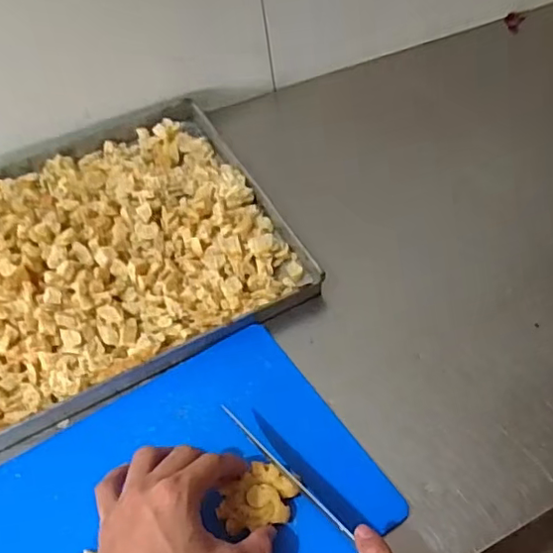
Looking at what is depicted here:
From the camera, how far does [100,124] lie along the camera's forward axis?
0.70 meters

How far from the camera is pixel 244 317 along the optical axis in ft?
1.78

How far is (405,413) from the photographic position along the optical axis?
1.548 feet

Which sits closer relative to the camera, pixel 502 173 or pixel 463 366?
pixel 463 366

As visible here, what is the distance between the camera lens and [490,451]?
17.35 inches

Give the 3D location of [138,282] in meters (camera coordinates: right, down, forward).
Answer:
(-0.125, 0.015, 0.570)

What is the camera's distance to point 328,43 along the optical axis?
768mm

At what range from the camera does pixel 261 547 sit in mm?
369

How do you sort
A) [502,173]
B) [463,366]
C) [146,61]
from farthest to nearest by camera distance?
[146,61] → [502,173] → [463,366]

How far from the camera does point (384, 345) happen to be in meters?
0.52

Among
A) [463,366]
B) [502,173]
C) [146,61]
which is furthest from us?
[146,61]

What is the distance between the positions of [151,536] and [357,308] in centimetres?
29.9

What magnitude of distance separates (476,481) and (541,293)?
0.717 feet

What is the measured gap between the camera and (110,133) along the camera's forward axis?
2.310 feet

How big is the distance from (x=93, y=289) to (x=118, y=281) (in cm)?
2.4

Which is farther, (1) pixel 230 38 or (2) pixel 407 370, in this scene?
(1) pixel 230 38

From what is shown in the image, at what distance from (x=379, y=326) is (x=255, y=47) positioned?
0.38m

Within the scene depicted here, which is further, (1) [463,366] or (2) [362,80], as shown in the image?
(2) [362,80]

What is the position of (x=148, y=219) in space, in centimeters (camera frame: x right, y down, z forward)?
(-12.1, -4.6, 61.8)

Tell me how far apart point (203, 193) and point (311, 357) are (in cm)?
22.1

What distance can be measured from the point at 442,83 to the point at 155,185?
371 mm

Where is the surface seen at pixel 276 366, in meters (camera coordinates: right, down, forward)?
(0.003, 0.087, 0.519)

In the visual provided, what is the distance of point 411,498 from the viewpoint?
1.380 feet
